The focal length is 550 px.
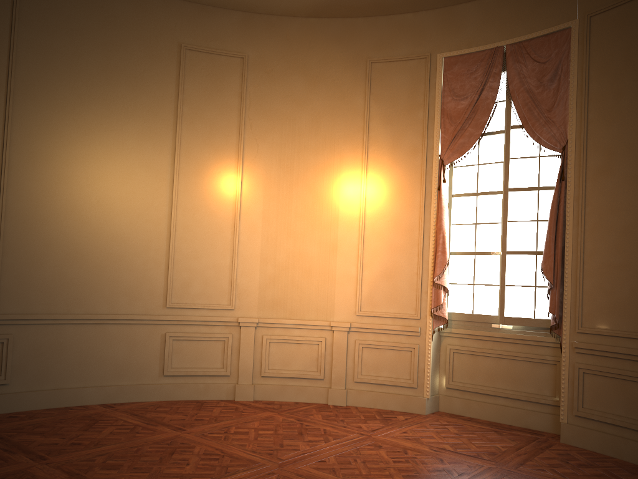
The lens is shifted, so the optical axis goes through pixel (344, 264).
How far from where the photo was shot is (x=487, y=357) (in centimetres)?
560

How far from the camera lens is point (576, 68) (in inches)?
195

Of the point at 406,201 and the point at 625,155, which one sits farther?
the point at 406,201

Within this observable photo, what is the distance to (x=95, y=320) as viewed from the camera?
17.9 feet

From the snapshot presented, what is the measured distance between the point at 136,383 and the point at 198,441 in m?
1.64

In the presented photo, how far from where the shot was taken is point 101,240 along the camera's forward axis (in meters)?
5.52

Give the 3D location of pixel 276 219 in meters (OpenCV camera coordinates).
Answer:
(-0.75, -0.50, 6.09)

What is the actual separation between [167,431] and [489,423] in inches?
118

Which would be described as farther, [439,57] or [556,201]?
[439,57]

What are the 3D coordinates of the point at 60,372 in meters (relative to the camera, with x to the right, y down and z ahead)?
(-2.72, 1.03, 5.30)

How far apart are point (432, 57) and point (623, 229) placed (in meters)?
2.70

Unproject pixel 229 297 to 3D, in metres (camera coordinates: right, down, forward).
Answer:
(-1.25, 0.36, 6.00)

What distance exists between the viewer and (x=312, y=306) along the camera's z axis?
6055 mm

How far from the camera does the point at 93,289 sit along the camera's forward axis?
548 cm

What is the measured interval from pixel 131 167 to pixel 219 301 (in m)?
1.65

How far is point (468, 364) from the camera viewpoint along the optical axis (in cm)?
572

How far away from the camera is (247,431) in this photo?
15.5ft

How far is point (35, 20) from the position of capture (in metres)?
5.15

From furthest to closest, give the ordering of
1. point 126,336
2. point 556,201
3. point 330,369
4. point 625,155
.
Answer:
point 330,369 > point 126,336 > point 556,201 > point 625,155

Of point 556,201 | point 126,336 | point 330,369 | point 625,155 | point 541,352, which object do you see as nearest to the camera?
point 625,155

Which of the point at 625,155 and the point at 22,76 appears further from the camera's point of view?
the point at 22,76

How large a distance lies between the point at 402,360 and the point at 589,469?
7.07ft

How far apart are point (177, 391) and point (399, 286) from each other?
2581 mm
